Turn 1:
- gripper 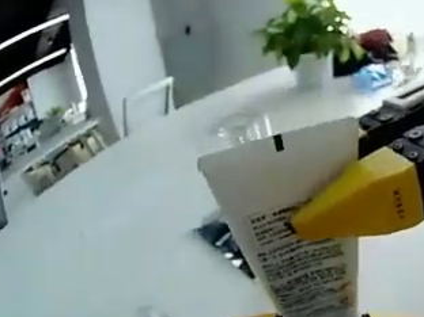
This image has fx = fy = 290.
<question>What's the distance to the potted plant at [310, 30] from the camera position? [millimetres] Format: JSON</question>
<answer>{"result_mm": 866}</answer>
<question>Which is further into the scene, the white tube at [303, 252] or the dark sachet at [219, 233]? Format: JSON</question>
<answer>{"result": "dark sachet"}</answer>
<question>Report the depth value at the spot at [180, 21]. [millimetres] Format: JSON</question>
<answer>{"result_mm": 3029}</answer>
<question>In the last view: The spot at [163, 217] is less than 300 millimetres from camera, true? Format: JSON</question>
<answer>{"result": false}</answer>
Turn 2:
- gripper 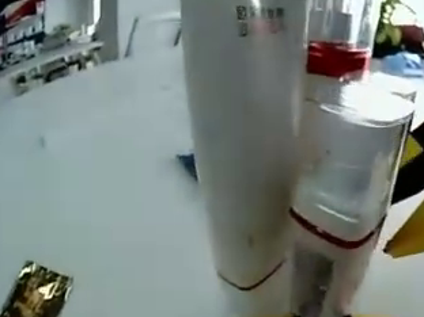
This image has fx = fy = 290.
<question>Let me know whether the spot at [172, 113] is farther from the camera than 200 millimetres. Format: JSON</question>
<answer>{"result": true}</answer>
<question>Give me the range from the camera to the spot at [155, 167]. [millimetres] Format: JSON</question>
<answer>{"result_mm": 288}</answer>
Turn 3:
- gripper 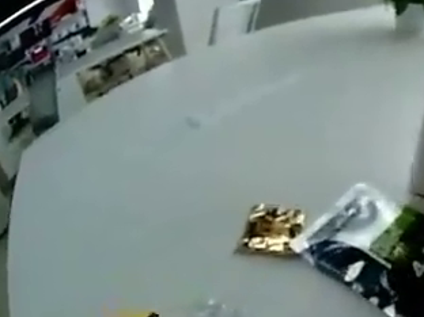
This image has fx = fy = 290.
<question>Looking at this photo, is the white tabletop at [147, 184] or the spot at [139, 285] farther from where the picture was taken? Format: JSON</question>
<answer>{"result": "white tabletop at [147, 184]"}</answer>
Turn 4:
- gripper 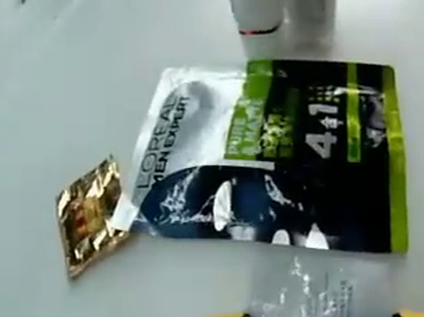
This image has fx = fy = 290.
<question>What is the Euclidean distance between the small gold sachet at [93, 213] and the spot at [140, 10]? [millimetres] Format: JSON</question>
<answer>{"result_mm": 226}</answer>
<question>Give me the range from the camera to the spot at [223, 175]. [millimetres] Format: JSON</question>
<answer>{"result_mm": 151}</answer>
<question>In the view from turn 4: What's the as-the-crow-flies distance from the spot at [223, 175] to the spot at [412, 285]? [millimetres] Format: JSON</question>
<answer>{"result_mm": 109}</answer>
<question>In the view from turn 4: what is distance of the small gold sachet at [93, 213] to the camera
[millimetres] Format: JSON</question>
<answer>{"result_mm": 175}</answer>
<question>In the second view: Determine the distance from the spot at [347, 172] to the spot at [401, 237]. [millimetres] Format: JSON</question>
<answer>{"result_mm": 61}</answer>
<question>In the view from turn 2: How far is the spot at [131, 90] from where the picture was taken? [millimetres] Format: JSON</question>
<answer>{"result_mm": 568}</answer>
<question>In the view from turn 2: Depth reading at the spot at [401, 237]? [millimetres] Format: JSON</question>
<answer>{"result_mm": 102}</answer>
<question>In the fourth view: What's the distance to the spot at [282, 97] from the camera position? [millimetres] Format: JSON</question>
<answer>{"result_mm": 163}</answer>
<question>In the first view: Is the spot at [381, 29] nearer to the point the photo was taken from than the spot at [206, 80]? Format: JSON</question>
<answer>{"result": true}</answer>
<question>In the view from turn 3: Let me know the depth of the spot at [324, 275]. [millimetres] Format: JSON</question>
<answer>{"result_mm": 224}</answer>
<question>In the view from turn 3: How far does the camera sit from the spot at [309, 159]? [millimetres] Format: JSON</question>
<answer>{"result_mm": 361}</answer>
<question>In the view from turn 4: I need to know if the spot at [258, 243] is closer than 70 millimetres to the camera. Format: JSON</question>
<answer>{"result": false}</answer>
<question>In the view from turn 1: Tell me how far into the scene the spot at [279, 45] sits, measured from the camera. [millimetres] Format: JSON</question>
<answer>{"result_mm": 945}</answer>
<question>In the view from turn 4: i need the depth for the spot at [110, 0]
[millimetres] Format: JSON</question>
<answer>{"result_mm": 342}</answer>
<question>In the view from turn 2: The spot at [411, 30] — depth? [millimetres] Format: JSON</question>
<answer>{"result_mm": 1026}</answer>
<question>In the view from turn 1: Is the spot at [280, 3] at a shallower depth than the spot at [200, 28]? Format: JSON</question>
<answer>{"result": true}</answer>
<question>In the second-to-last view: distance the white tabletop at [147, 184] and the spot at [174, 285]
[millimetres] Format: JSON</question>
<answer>{"result_mm": 185}</answer>
